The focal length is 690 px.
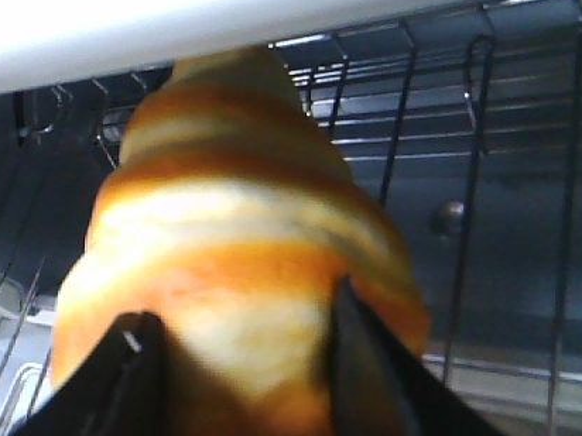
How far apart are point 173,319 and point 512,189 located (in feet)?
0.529

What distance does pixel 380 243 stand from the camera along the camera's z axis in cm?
12.9

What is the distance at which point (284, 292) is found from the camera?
10.5 centimetres

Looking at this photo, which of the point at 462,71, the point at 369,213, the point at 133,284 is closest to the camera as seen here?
the point at 133,284

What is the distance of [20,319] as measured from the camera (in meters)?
0.301

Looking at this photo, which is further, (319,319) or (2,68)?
(319,319)

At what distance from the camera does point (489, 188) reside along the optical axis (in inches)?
9.41

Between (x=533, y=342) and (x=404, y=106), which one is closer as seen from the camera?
(x=533, y=342)

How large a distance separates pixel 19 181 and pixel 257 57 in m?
0.191

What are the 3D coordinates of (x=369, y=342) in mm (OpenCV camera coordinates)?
(11, 17, 99)

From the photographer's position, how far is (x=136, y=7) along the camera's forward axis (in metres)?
0.066

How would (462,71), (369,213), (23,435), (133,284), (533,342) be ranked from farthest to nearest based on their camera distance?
(462,71)
(533,342)
(369,213)
(133,284)
(23,435)

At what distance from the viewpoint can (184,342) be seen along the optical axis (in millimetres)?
102

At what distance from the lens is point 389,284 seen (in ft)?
0.416

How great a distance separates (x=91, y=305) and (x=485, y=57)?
0.193 m

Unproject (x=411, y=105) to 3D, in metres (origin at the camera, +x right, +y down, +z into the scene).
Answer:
(0.046, -0.043, 0.270)

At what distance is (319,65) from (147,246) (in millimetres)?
198

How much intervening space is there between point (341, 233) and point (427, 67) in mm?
169

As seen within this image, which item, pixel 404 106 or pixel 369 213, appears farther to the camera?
pixel 404 106

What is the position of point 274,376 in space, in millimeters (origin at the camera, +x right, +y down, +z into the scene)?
(-2, 23, 102)

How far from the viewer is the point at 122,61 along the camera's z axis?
0.074 m

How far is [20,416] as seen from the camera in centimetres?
28.2
